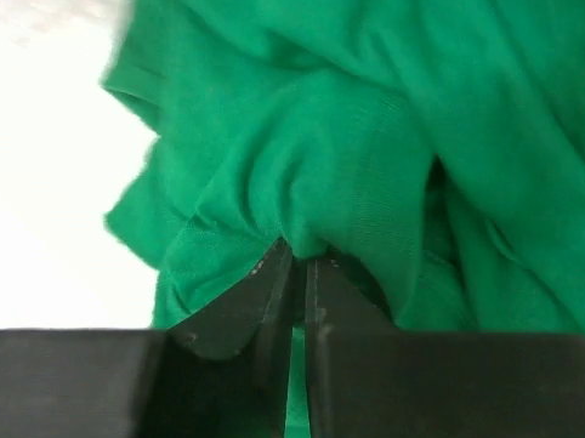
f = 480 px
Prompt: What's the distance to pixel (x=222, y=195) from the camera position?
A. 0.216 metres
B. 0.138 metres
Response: B. 0.138 metres

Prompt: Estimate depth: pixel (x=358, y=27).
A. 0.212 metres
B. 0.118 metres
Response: B. 0.118 metres

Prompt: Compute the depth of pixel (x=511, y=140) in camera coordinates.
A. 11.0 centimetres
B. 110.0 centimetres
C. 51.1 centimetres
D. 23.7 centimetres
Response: A. 11.0 centimetres

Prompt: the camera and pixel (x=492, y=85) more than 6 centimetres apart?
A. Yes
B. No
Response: A. Yes

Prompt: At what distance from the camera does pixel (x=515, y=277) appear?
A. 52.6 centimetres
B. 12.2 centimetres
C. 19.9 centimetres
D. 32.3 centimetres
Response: B. 12.2 centimetres

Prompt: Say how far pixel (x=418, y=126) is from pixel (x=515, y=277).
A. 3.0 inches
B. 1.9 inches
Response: B. 1.9 inches

